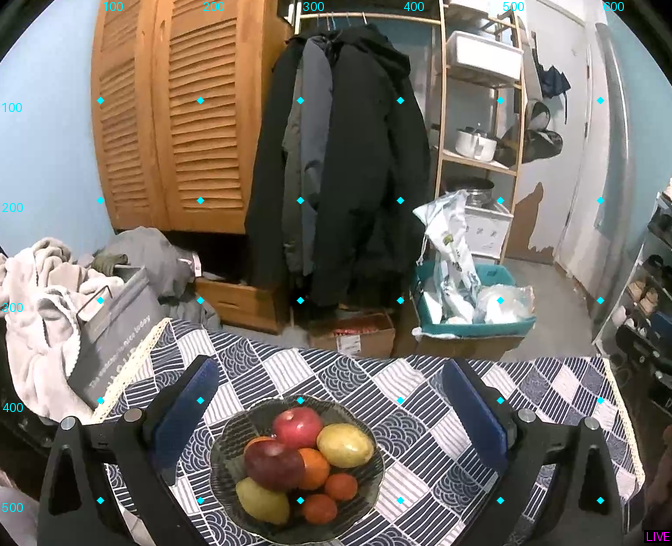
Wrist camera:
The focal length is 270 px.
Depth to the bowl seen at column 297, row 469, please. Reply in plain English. 24.8 centimeters from the camera.
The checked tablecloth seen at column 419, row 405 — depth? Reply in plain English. Somewhere near 39.9 centimeters.
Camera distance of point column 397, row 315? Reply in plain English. 88.8 centimeters.
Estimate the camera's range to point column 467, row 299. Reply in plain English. Close to 68.8 centimeters.
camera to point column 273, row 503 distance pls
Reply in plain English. The depth is 23.6 centimeters.
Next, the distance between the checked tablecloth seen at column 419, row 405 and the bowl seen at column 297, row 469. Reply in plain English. roughly 23.8 centimeters
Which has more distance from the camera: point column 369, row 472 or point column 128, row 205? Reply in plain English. Point column 128, row 205, by depth.
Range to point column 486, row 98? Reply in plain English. Its depth is about 81.5 centimeters.
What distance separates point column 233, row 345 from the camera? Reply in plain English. It's about 50.5 centimeters away.
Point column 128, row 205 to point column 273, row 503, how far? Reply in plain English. Just about 107.0 centimeters.
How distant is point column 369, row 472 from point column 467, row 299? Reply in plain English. That's roughly 53.7 centimeters.
